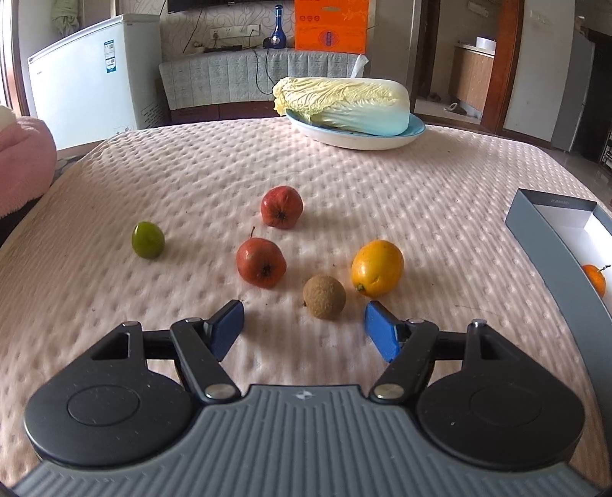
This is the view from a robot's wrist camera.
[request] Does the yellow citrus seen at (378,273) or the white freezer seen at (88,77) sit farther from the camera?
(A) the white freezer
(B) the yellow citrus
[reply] (A) the white freezer
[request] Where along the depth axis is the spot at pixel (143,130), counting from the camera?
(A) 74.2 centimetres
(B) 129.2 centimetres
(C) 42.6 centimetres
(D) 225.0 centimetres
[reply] (C) 42.6 centimetres
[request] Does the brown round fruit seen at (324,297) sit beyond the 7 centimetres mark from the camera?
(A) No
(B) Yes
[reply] (B) Yes
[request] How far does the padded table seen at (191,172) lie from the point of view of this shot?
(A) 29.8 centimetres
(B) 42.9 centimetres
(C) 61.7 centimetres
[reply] (A) 29.8 centimetres
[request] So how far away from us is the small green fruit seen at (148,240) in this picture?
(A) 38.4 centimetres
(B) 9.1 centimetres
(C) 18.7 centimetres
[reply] (C) 18.7 centimetres
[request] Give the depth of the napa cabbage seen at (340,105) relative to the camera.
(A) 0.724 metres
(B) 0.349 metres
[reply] (B) 0.349 metres
